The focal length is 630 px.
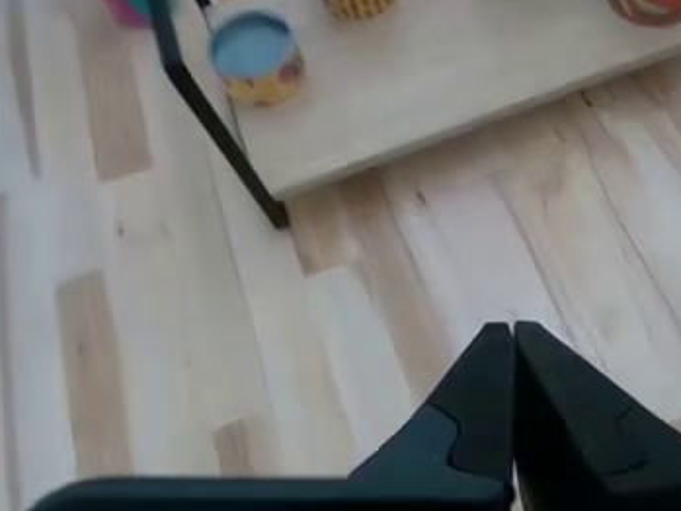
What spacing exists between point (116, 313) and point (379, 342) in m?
0.196

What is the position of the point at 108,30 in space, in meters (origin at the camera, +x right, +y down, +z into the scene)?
(-0.210, -0.208, 0.623)

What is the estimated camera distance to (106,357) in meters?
0.478

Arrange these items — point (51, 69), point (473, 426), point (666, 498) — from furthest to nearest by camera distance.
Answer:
point (51, 69) > point (473, 426) > point (666, 498)

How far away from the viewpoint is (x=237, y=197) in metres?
0.512

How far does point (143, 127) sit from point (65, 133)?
0.068 meters

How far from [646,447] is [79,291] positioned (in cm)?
49.8

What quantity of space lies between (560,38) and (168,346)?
0.364m

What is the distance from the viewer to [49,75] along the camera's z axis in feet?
2.006

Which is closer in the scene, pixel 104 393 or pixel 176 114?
pixel 104 393

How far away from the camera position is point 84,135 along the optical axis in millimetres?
572

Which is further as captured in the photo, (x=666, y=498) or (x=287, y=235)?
(x=287, y=235)

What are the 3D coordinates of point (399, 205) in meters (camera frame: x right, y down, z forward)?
(0.045, -0.037, 0.478)

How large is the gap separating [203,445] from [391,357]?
0.438 feet

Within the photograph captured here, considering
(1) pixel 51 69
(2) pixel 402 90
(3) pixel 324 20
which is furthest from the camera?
(1) pixel 51 69

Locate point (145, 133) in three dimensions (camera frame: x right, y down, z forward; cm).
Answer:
(-15.9, -10.2, 56.0)

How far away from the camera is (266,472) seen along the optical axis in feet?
1.370

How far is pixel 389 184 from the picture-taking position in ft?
1.599

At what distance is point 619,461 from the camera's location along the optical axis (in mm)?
58

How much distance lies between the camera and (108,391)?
1.532 ft

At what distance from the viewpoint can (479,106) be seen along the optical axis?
1.467ft

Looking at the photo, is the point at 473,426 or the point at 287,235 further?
the point at 287,235

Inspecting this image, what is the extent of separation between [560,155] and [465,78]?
9.3cm
